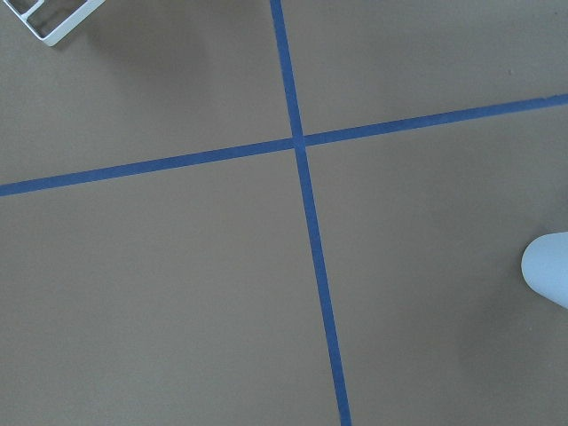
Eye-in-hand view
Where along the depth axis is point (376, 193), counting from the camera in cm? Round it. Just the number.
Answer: 38
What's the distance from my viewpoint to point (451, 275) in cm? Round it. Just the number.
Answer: 39
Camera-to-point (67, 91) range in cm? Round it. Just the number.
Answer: 37
